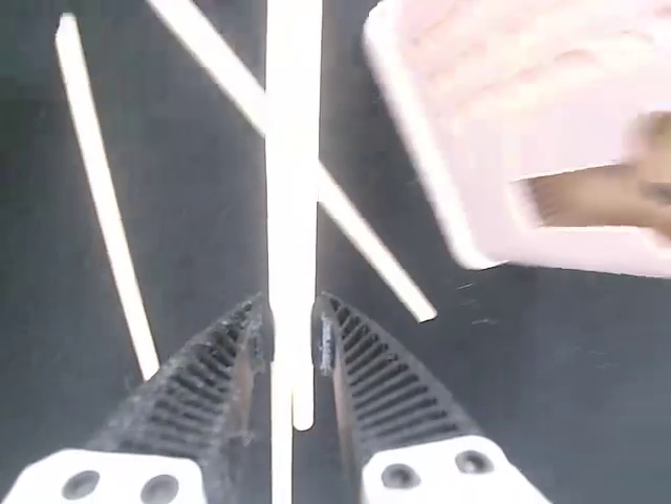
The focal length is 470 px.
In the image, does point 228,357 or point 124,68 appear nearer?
point 228,357

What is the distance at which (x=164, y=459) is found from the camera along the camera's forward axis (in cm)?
7.6

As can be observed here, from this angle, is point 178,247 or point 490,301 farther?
point 490,301

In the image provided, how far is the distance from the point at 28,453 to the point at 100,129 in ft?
0.428

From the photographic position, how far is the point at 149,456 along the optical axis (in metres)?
0.077

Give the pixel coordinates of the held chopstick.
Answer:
(291, 158)

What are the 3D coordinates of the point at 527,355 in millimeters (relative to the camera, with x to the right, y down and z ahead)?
(114, 64, 276)

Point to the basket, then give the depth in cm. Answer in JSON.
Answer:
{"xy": [440, 179], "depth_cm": 23.5}

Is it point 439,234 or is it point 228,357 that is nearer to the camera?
point 228,357

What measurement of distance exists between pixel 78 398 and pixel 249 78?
15.3 centimetres

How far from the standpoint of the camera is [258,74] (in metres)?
0.218

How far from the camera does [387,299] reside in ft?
0.796

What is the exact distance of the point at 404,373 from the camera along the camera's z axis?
0.099m

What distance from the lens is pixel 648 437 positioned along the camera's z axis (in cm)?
31.2

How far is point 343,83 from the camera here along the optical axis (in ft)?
0.765

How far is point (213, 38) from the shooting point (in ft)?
0.691

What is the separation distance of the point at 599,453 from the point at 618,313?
8.7cm

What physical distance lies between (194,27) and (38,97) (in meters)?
0.069

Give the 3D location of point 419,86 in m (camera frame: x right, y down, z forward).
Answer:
(0.040, -0.071, 0.214)
